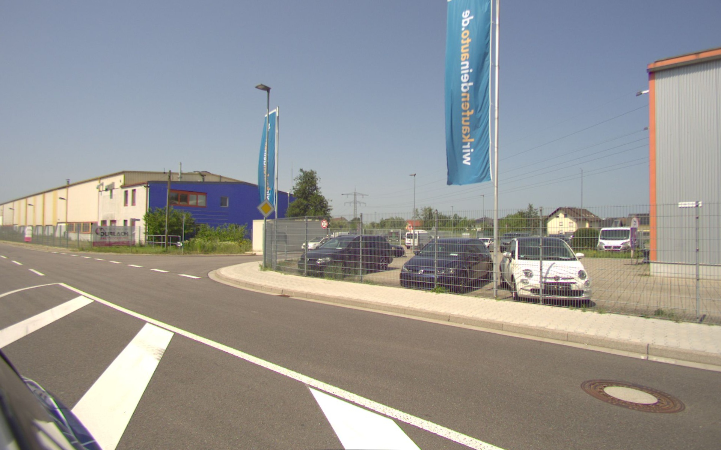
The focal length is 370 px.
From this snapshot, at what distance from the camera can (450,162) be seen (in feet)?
31.3

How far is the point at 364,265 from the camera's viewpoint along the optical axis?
36.9 ft

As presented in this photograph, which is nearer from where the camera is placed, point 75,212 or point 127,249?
point 127,249

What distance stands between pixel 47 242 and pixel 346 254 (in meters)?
42.6

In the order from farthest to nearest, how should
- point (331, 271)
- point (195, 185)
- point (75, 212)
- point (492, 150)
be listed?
1. point (75, 212)
2. point (195, 185)
3. point (331, 271)
4. point (492, 150)

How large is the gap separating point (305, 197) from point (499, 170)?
130 ft

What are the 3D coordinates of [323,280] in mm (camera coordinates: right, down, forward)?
(-1004, 1760, 11861)

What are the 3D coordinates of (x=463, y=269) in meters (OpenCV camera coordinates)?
(2.64, 1.07, 9.13)

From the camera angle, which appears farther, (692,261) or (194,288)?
(692,261)

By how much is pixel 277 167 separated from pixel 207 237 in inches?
881

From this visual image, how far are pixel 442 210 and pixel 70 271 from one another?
605 inches

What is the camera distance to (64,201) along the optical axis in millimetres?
58501

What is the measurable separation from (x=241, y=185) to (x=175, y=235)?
10.8m

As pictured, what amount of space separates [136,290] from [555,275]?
10.5 meters

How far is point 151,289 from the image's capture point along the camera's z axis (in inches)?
419

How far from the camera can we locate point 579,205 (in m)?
7.55

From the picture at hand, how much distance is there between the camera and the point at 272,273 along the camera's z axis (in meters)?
14.1

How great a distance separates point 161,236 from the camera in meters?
35.9

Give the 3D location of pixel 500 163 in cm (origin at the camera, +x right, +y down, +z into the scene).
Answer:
(354, -143, 912)

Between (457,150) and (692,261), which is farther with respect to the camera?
(692,261)

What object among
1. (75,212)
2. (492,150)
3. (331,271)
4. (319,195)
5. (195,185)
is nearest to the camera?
(492,150)

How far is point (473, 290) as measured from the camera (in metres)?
10.8

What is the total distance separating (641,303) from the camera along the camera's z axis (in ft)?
27.7
